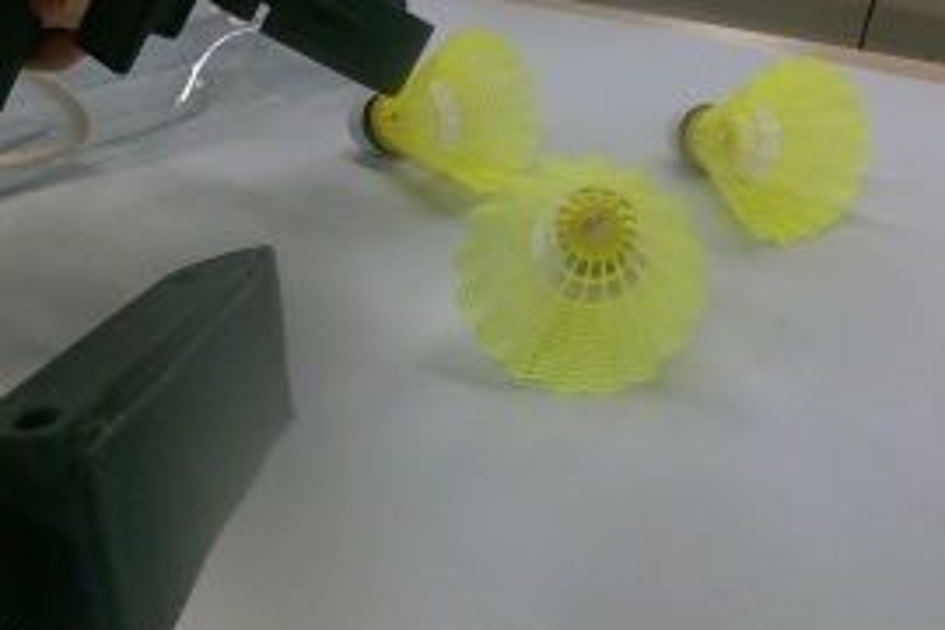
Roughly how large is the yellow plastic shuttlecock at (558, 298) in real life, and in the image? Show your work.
True span: about 6.2 cm
Endpoints: (497, 360), (660, 197)
Span in pixels = sqrt((660 - 497)^2 + (360 - 197)^2) = 231 px
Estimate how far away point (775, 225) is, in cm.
27.7
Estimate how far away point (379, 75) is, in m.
0.207
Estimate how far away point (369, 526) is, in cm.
17.0
